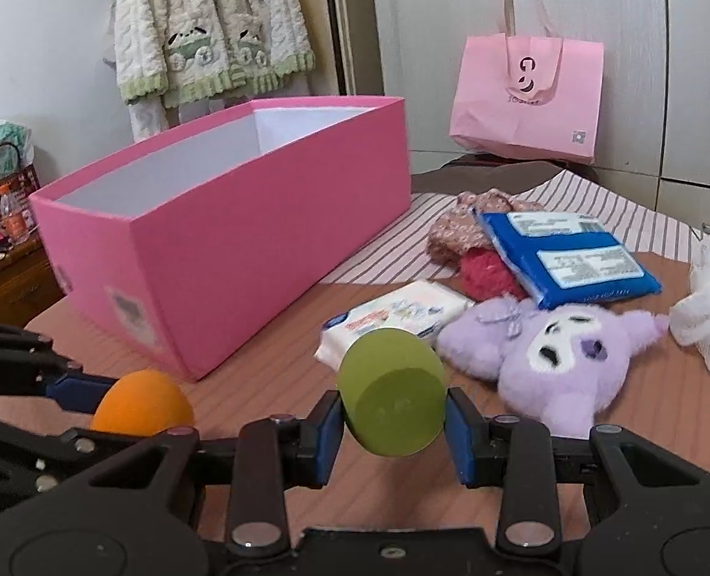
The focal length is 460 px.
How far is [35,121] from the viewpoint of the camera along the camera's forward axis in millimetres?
1243

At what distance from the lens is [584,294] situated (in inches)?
9.85

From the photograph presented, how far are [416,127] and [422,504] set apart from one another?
1.09m

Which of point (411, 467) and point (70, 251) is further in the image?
point (70, 251)

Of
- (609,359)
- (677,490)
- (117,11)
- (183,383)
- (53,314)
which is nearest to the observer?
(677,490)

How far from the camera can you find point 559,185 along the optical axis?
50.6 cm

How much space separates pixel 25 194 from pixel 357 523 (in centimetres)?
144.7

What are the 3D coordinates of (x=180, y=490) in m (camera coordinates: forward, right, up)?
(0.071, -0.031, -0.035)

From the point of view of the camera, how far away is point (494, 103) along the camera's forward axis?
2.908 feet

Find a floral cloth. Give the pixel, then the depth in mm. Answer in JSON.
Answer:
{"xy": [457, 223], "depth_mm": 322}

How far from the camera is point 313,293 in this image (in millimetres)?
339

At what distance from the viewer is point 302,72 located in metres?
1.29

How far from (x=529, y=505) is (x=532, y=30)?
3.505 feet

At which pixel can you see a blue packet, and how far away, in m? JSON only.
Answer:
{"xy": [566, 255], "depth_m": 0.272}

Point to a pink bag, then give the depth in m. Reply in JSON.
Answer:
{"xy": [529, 94], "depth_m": 0.842}

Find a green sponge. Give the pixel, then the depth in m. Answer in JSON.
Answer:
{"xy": [391, 398], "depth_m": 0.129}

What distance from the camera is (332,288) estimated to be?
0.34 m

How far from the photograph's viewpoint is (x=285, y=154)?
0.945ft

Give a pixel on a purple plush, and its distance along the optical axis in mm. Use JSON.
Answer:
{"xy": [552, 355], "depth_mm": 200}

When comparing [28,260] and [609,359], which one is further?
[28,260]

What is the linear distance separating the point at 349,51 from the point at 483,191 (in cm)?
94.5

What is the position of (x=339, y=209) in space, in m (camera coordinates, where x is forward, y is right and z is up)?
(0.352, -0.012, 0.060)
